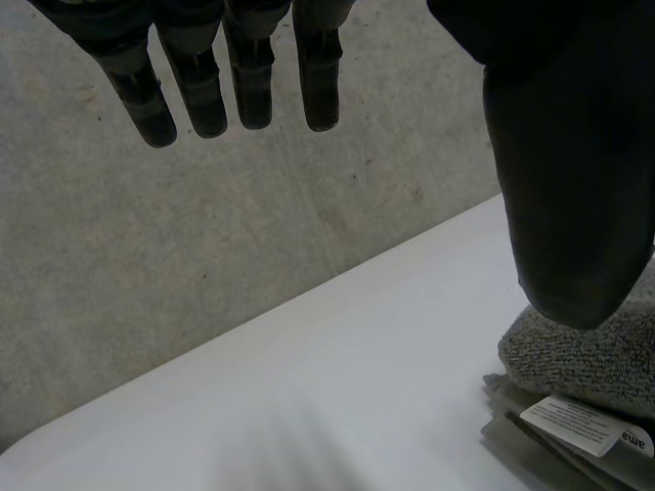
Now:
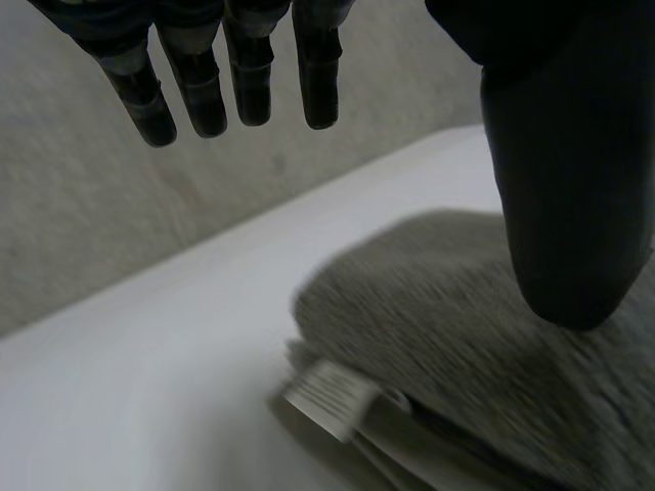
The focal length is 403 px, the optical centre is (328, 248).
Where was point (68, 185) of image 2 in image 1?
[245, 221]
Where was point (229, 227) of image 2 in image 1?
[372, 256]
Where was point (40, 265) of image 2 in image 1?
[222, 288]
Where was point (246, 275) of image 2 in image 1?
[404, 305]
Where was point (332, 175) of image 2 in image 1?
[467, 205]
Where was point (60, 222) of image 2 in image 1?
[239, 252]
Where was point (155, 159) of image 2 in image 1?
[312, 196]
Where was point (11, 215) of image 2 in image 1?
[205, 246]
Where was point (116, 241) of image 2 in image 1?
[279, 268]
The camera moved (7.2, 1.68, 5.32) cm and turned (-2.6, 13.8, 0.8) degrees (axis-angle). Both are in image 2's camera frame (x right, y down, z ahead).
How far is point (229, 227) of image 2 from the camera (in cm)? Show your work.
In image 1: (372, 256)
Lens distortion: small
Corrected for the turn = (372, 256) rotated by (2.6, -13.8, -0.8) degrees = (274, 238)
Parallax in x = 274 − 229 = 45 px
Pixels from centre = 274 − 328 = -54 px
Depth = (focal length × move right − pixels from centre × move ahead) / parallax = (403 × 7.2 − (-54) × 5.32) / 45 = (2901.6 − (-287.28)) / 45 = 3188.88 / 45 = 70.9 cm
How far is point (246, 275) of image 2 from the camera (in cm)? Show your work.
In image 1: (404, 305)
Lens distortion: small
Corrected for the turn = (404, 305) rotated by (2.6, -13.8, -0.8) degrees = (307, 285)
Parallax in x = 307 − 246 = 61 px
Pixels from centre = 307 − 328 = -21 px
Depth = (focal length × move right − pixels from centre × move ahead) / parallax = (403 × 7.2 − (-21) × 5.32) / 61 = (2901.6 − (-111.72)) / 61 = 3013.32 / 61 = 49.4 cm
